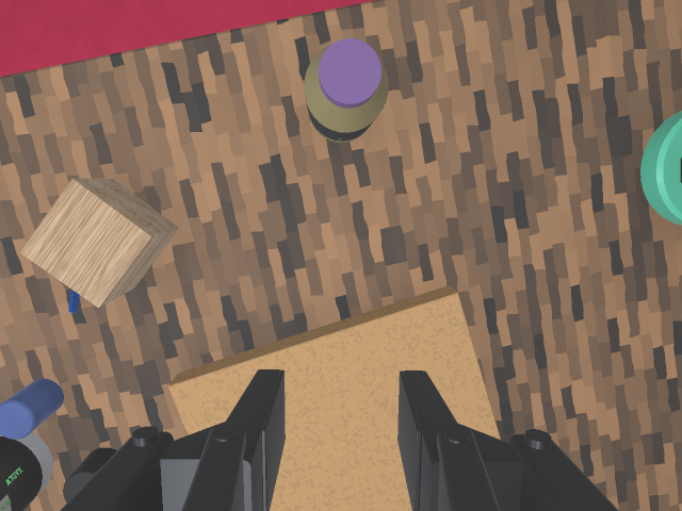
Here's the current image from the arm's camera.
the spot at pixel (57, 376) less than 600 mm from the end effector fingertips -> yes
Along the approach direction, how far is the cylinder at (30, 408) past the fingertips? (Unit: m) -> Close to 0.188 m.
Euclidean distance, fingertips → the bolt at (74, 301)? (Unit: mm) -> 298 mm from the fingertips.
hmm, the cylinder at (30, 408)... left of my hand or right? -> I'd say left.
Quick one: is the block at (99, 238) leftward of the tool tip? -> yes
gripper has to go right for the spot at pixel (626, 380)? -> yes
